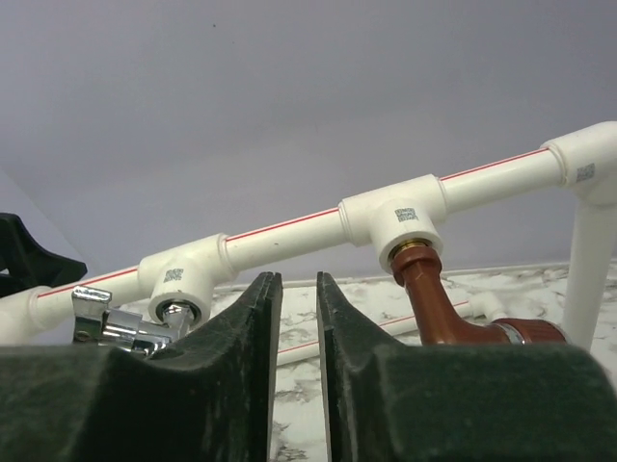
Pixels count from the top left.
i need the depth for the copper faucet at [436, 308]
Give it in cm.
18.0
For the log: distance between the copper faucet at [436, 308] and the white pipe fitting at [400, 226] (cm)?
5.2
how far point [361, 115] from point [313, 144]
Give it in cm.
8.7
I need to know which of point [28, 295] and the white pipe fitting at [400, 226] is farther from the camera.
point [28, 295]
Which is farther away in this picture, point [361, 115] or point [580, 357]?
point [361, 115]
